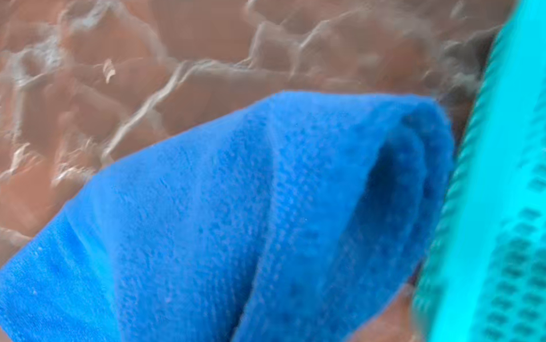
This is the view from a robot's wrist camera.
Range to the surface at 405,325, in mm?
262 mm.
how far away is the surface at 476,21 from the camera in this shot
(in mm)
288 mm.
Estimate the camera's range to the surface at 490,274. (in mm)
267 mm.
